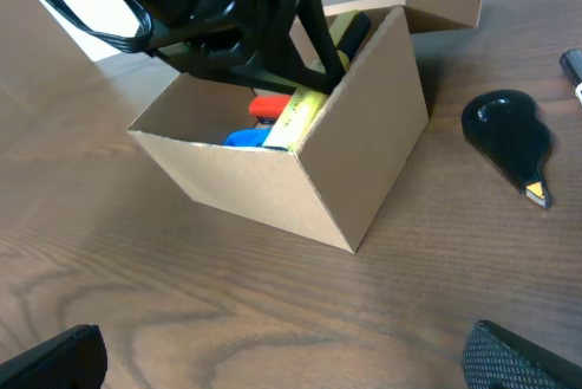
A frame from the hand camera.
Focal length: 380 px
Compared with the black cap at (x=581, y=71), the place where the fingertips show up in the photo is lower.
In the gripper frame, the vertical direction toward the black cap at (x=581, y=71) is up.
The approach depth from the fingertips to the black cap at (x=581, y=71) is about 20.2 cm.
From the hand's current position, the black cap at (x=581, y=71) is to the right.
